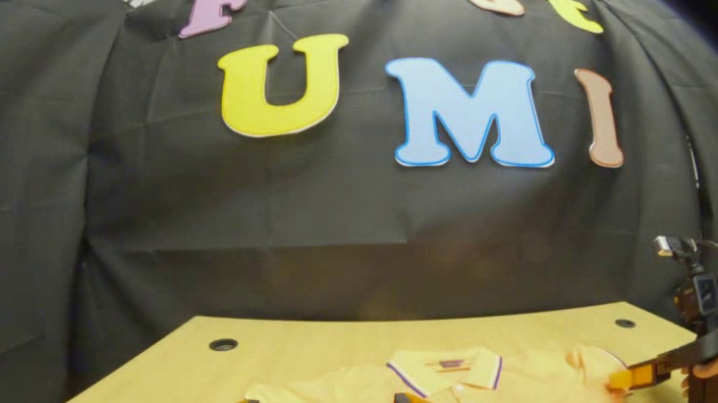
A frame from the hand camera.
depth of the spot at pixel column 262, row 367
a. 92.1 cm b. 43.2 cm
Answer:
b. 43.2 cm
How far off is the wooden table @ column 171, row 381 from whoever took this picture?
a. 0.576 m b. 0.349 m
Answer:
b. 0.349 m
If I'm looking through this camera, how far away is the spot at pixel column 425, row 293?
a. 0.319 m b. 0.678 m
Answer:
b. 0.678 m
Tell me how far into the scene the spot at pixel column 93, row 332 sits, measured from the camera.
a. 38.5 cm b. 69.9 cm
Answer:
b. 69.9 cm
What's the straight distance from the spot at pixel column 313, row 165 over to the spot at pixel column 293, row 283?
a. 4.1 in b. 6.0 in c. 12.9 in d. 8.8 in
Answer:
c. 12.9 in
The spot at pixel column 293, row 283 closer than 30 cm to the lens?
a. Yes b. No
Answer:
b. No
